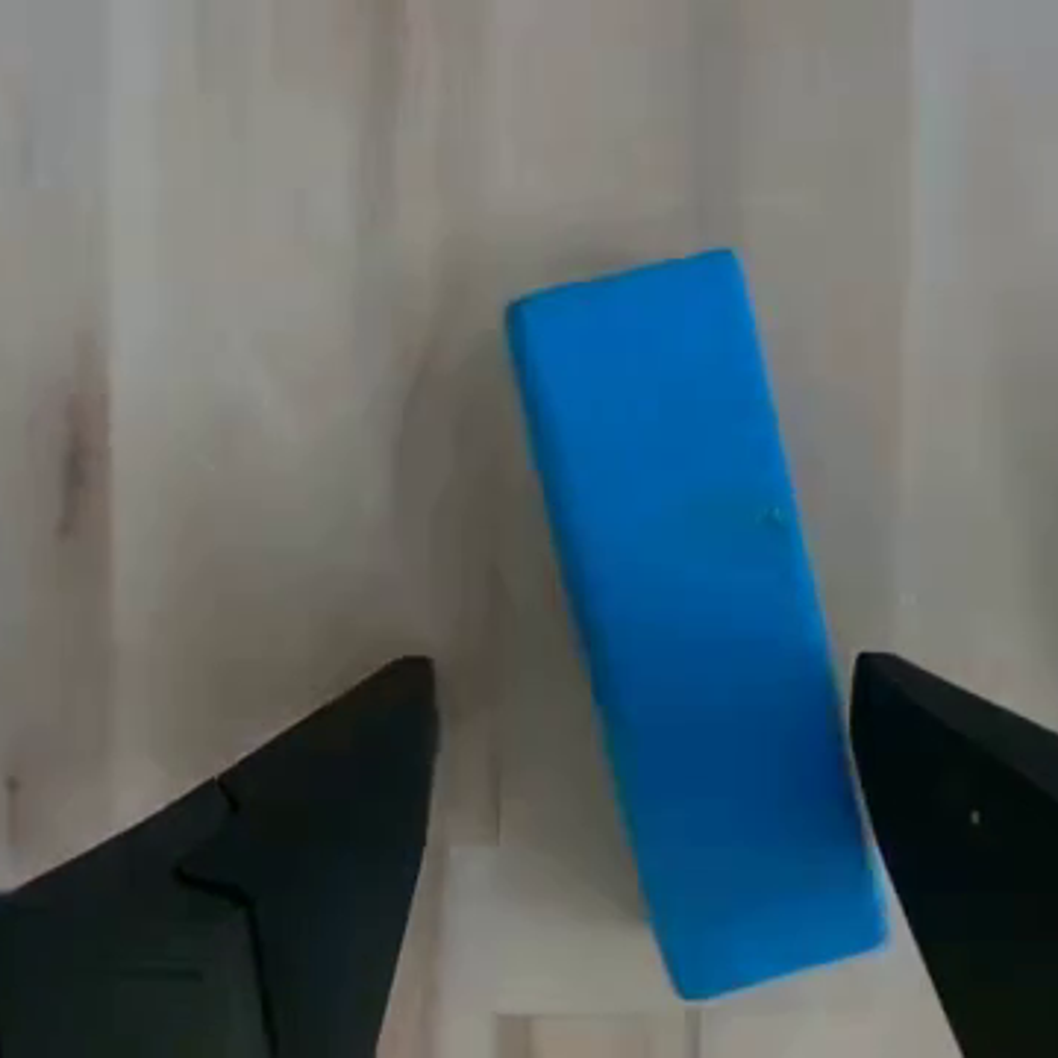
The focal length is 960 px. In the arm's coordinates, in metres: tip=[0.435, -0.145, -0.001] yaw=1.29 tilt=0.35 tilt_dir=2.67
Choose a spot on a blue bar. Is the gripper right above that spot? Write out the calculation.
Blue bar: at (697, 615)
Where the gripper would land: (654, 694)
Gap right in the image ≈ 0.002 m
Gap up in the image ≈ 0.010 m
Image right, in the arm's axes = (cos(yaw), sin(yaw)) = (cos(1.29), sin(1.29)) = (0.277, 0.961)
Image up, in the arm's axes = (-sin(yaw), cos(yaw)) = (-0.961, 0.277)
Move = gap right × image right + gap up × image up = 0.002 × (0.277, 0.961) + 0.010 × (-0.961, 0.277) = (-0.009, 0.005) m
New position = tip + move = (0.435, -0.145) + (-0.009, 0.005) = (0.426, -0.140) m
Length of the move = √((-0.009)² + 0.005²) = 0.010 m
Lined up (within 0.02 m)? 0.010 < 0.02, so yes
